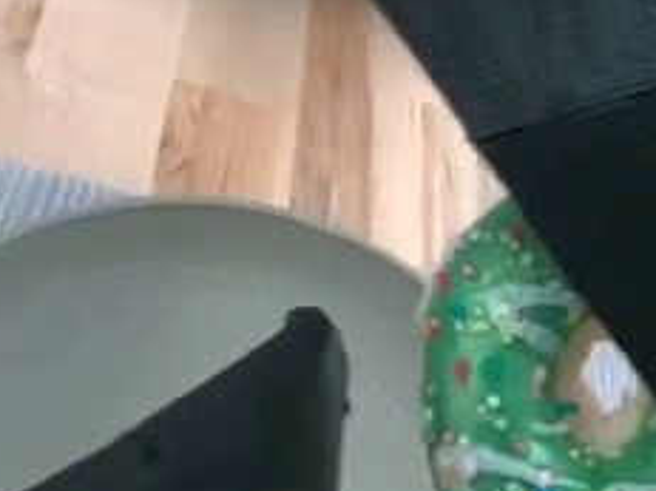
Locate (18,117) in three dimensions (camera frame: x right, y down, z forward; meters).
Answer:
(-0.090, -0.038, 0.289)

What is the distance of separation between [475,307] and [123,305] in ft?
0.558

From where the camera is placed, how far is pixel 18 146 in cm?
28.4

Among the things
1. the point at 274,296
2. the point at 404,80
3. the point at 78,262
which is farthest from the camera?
the point at 404,80

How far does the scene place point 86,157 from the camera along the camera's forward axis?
290 millimetres

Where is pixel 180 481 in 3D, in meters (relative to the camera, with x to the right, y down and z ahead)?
(-0.010, 0.017, 0.070)

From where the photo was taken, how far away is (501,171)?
93mm

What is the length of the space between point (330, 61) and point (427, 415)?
0.835 feet

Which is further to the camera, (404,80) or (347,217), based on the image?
(404,80)

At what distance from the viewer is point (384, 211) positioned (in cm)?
32.2

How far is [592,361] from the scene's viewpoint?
10.6 cm

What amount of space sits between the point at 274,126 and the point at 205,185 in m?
0.036

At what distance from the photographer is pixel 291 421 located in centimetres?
8.7

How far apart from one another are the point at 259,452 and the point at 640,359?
40mm

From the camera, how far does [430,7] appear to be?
0.299 ft

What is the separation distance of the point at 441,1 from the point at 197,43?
246 mm

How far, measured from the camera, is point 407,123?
345mm

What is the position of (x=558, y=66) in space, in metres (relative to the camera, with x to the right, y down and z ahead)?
(0.023, -0.018, 0.088)

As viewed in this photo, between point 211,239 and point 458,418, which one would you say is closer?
point 458,418

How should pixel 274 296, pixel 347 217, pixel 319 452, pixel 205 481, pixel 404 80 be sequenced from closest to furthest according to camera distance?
pixel 205 481, pixel 319 452, pixel 274 296, pixel 347 217, pixel 404 80

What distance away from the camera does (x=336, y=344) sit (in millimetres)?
104

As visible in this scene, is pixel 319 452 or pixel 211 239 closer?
pixel 319 452

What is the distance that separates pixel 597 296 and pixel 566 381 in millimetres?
13
